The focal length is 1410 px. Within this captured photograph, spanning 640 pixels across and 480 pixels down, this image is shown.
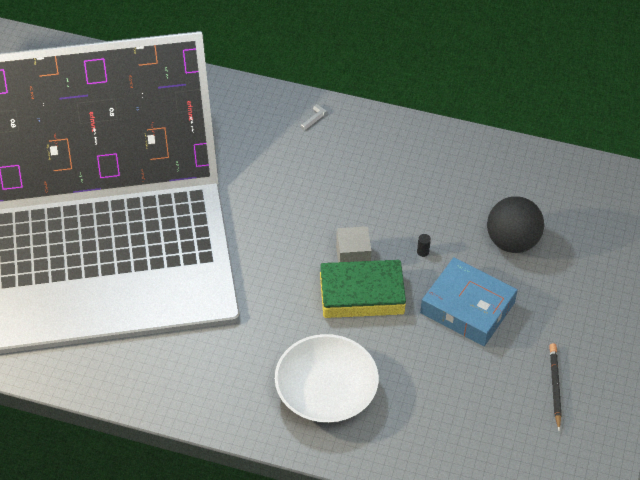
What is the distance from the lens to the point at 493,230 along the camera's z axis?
1.638 meters

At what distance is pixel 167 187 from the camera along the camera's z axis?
170.8cm

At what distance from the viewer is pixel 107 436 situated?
7.479 feet

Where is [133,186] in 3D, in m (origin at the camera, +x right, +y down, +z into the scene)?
(-0.225, -0.065, 1.701)

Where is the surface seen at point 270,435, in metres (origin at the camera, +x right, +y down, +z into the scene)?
(-0.053, 0.210, 1.514)

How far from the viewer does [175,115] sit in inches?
66.14

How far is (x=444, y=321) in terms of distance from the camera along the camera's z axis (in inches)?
62.91

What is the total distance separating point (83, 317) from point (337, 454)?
33.1 cm

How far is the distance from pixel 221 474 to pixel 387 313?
0.733 meters

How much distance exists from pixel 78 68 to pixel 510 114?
4.160ft

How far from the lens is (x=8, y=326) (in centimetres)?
158.2

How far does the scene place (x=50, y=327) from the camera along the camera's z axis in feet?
5.190

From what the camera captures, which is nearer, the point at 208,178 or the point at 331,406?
the point at 331,406

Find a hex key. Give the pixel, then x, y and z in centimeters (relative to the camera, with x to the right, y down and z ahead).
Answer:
(315, 117), at (-0.6, -15.6, 179.1)

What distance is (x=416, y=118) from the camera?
1803mm

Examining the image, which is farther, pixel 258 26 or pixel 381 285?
pixel 258 26

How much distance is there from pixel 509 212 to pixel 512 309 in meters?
0.112

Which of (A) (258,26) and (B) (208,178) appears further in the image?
(A) (258,26)

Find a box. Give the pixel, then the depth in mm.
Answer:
(468,301), 1592 mm
